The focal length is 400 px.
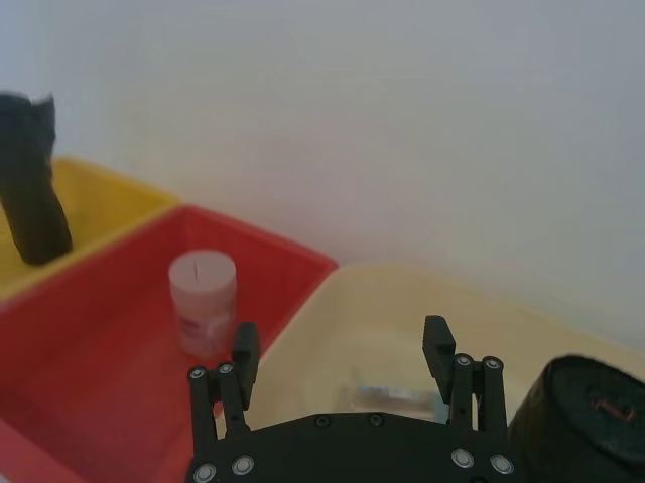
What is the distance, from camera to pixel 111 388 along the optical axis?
267mm

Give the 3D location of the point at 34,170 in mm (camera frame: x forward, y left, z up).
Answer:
(312, 225, 57)

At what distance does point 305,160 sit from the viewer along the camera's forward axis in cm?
36.3

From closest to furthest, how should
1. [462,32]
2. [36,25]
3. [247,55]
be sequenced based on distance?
[462,32] < [247,55] < [36,25]

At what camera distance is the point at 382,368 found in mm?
291

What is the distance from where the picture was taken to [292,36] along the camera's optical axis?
1.023 feet

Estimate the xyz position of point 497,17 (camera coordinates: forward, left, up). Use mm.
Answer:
(245, -111, 140)

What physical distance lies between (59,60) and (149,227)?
26.8 centimetres

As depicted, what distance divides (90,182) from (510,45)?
1.259 ft

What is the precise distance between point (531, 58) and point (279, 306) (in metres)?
0.252

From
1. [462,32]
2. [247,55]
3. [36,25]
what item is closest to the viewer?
[462,32]

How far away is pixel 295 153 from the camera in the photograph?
36.3cm

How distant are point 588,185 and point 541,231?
46 mm

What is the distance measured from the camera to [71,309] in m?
0.284

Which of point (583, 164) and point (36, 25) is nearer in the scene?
point (583, 164)

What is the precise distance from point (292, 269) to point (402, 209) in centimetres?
11.1

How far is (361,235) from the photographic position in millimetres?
376

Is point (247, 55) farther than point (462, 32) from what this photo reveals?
Yes

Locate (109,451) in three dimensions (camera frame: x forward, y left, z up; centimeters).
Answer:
(23.8, 12.7, -12.7)

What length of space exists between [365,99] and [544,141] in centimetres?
13.3

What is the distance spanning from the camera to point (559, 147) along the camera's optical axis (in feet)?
0.870

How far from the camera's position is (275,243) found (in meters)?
0.309
